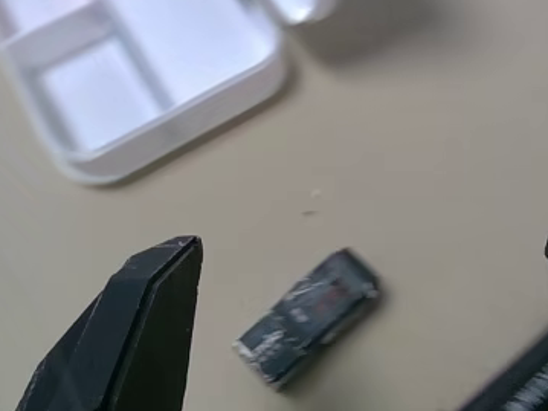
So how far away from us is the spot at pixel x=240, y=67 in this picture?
roughly 219 mm
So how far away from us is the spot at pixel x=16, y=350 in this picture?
roughly 185 mm
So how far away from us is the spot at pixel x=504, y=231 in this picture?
roughly 183 mm
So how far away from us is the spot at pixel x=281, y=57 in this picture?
roughly 215 mm
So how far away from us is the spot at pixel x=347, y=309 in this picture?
roughly 169 mm
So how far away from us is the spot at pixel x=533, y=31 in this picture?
roughly 218 mm
